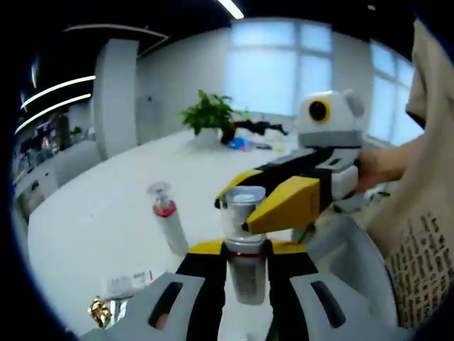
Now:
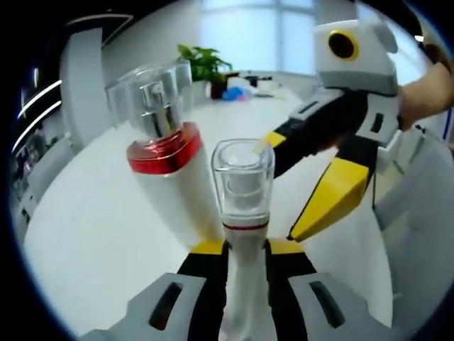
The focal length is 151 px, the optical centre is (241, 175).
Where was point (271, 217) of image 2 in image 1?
hidden
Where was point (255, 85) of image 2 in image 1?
[262, 133]
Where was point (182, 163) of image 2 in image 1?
[167, 215]
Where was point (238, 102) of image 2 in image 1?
[240, 152]
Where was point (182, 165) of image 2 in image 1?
[167, 216]
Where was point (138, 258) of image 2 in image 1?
[143, 245]
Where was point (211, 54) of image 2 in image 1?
[225, 103]
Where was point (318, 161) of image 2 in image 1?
hidden
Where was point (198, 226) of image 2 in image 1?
[171, 235]
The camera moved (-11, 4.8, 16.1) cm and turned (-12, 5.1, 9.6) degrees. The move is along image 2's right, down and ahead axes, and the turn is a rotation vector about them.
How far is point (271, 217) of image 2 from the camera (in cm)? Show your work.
In image 1: hidden, so can't triangulate
Estimated depth ≈ 18.3 cm
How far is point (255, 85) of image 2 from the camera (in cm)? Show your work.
In image 1: (262, 133)
Lens distortion: too large to triangulate
Estimated depth ≈ 103.3 cm
